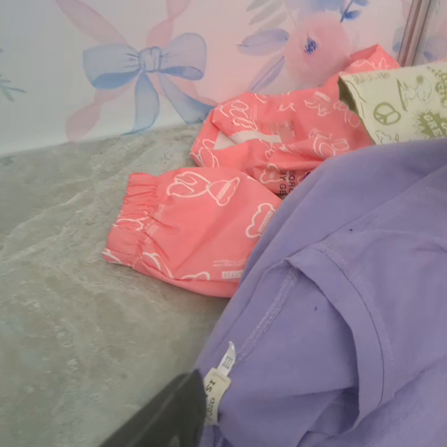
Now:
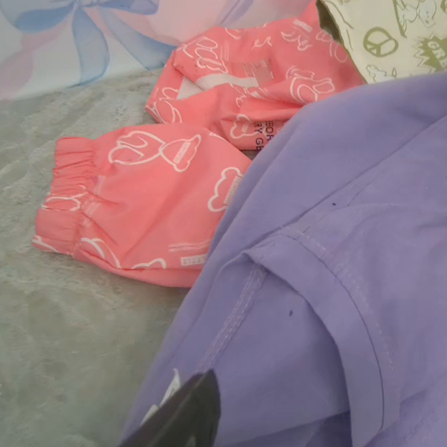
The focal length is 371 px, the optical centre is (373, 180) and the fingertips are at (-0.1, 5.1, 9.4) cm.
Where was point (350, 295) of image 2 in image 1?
[361, 297]
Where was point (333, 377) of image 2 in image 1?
[347, 357]
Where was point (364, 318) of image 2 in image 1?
[371, 315]
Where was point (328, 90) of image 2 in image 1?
[343, 148]
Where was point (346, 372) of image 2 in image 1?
[358, 354]
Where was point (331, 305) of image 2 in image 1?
[347, 302]
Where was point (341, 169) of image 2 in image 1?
[356, 206]
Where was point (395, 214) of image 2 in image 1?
[397, 239]
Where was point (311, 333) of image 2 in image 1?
[332, 323]
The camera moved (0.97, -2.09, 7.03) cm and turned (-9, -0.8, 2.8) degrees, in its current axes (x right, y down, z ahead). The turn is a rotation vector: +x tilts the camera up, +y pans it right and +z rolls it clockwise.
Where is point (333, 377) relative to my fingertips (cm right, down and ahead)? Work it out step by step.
In image 1: (347, 357)
Lens distortion: small
Without the rotation = (347, 357) rotated by (9, 0.8, -2.8) degrees = (360, 291)
Disparity in y = 291 − 377 = -86 px
Pixels from centre = 291 − 180 = 111 px
Depth = (focal length × move down − pixels from centre × move ahead) ÷ disparity = (371 × (-2.09) − 111 × 7.03) ÷ (-86) = (-775.39 − 780.33) ÷ (-86) = -1555.72 ÷ (-86) = 18.1 cm
Right of the camera ≈ -1.9 cm
Down from the camera ≈ 9.0 cm
Offset = (right, down, depth) − fingertips = (-1.9, 9.0, 18.1) − (-0.1, 5.1, 9.4) = (-1.8, 3.9, 8.7) cm
If I closed now, would that point be between the fingertips? no
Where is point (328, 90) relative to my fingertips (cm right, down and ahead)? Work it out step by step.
In image 1: (343, 148)
Lens distortion: small, but non-square pixels can throw off triangulation
Depth ≈ 31.0 cm
Right of the camera ≈ -3.8 cm
Down from the camera ≈ -7.0 cm
Offset = (right, down, depth) − fingertips = (-3.8, -7.0, 31.0) − (-0.1, 5.1, 9.4) = (-3.7, -12.1, 21.6) cm
If I closed now, would that point be between the fingertips? no
